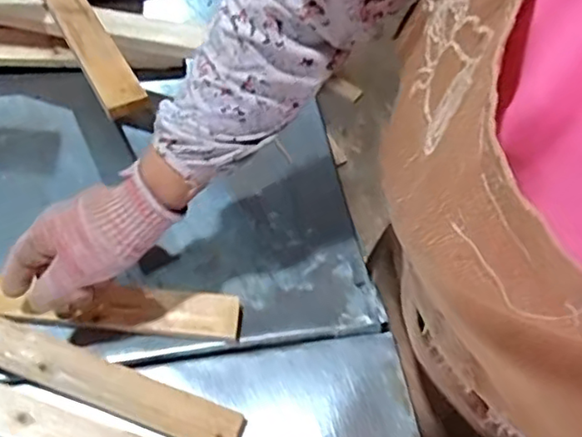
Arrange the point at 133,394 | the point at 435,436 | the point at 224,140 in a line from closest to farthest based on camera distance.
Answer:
the point at 224,140 → the point at 133,394 → the point at 435,436

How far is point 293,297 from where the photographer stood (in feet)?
1.911

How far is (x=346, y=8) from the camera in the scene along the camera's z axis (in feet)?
1.201

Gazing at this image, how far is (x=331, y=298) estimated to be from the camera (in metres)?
0.586

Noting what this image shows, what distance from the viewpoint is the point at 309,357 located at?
0.554m

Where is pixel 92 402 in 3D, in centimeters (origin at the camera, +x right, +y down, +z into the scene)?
(-16.5, 15.2, 48.4)

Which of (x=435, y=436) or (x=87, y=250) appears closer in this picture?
(x=87, y=250)

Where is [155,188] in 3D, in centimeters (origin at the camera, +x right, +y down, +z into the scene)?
(-10.3, -2.3, 46.2)

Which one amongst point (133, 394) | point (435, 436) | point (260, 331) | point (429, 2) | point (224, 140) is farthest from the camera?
point (435, 436)

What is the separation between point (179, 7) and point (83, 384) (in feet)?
1.644

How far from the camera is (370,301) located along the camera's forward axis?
586mm

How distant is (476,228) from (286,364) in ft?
1.197

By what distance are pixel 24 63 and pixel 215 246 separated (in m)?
0.320

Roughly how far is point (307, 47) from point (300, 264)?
23.5cm

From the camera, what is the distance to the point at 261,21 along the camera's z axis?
1.350 feet

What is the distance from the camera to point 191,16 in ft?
2.593

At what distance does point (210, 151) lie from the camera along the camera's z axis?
449 mm

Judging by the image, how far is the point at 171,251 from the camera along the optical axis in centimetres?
59.7

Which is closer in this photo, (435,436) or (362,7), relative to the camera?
(362,7)

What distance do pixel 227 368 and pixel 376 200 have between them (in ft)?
3.187

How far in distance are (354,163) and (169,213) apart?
3.567 feet

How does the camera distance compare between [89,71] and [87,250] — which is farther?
[89,71]

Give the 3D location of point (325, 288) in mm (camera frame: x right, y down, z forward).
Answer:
(30, 67, 590)
